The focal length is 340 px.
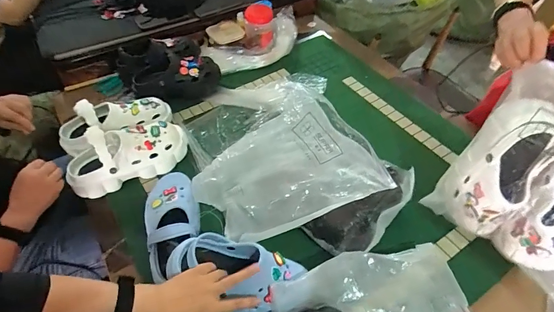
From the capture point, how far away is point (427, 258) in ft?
2.179

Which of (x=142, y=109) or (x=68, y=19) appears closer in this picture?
(x=142, y=109)

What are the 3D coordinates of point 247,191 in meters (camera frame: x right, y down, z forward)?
(-0.064, 0.074, 0.726)

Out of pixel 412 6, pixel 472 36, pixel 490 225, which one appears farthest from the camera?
pixel 472 36

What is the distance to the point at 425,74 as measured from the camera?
1.468 m

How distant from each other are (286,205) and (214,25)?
683mm

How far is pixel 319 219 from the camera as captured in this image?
65.4 cm

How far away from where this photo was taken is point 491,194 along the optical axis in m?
0.611

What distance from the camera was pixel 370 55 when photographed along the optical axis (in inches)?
49.53

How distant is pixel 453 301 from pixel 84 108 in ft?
2.762

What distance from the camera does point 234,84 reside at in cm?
101.9

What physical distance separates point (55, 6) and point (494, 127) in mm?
1249

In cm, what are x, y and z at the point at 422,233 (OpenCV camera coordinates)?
(30.4, 16.2, 75.2)

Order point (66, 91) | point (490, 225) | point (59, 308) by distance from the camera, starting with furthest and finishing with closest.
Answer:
point (66, 91) → point (490, 225) → point (59, 308)

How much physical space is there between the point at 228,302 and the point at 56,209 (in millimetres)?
492

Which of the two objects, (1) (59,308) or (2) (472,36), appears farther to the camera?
(2) (472,36)

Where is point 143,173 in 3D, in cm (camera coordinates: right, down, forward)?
(-30.5, 3.9, 76.1)

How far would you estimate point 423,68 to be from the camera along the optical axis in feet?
4.771

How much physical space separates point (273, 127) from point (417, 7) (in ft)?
2.523

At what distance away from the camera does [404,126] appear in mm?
944

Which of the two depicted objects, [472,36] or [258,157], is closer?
[258,157]

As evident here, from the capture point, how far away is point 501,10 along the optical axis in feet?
2.197

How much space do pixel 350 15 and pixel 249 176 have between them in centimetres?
82.0
